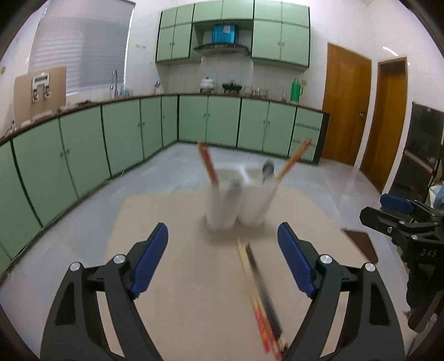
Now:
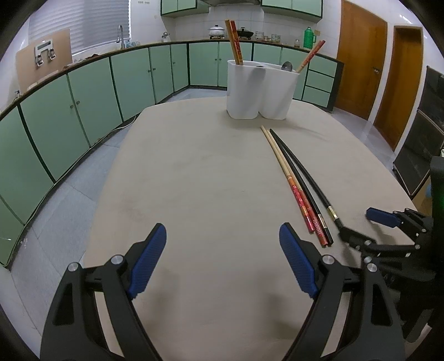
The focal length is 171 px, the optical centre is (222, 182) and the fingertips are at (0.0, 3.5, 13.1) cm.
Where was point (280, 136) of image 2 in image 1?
[255, 255]
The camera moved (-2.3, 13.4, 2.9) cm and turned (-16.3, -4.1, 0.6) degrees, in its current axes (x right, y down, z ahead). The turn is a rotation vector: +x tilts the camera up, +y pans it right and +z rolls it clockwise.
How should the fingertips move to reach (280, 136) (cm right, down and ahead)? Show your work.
Match in image 1: (255, 255)
Lens distortion: too large to triangulate
Estimated depth ≈ 30.7 cm
Right of the camera ≈ 11.0 cm
Down from the camera ≈ -8.7 cm
From the fingertips = (right, down, depth) - fingertips = (11.0, -8.7, 30.7) - (0.0, 3.5, 13.1) = (11.0, -12.2, 17.6) cm
Between the fingers? no
